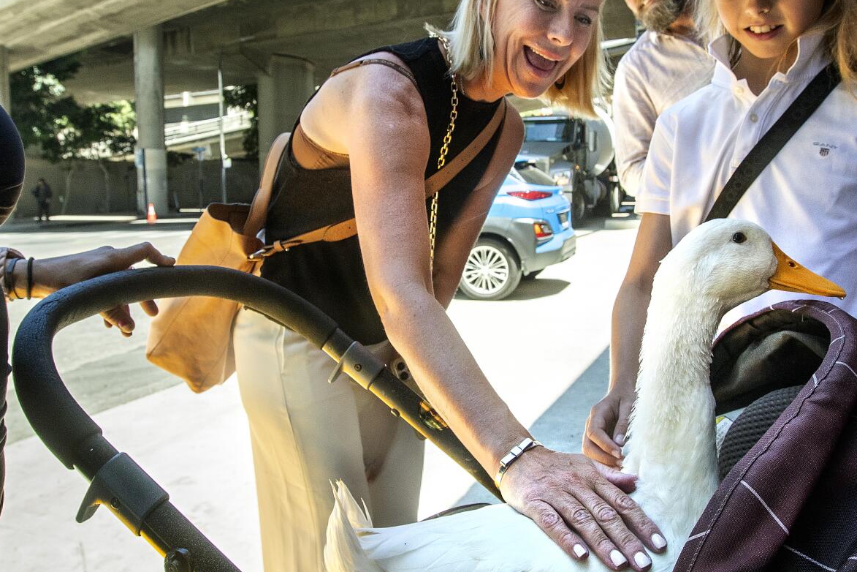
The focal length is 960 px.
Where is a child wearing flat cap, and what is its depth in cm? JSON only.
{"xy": [759, 72], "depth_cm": 117.1}
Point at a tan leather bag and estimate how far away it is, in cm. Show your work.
Location: (243, 251)
Endpoints: (147, 351), (503, 105)
Size in pixels = √((503 - 147)² + (351 - 105)²) = 433 px
Actual size ≈ 54.8 cm
Depth = focal length × actual size / size in pixels = 960 × 54.8 / 433 = 121.5 cm
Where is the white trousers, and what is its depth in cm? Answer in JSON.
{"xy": [315, 452], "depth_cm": 113.2}
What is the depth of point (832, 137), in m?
1.086
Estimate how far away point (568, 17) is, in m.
1.058
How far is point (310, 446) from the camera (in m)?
1.134
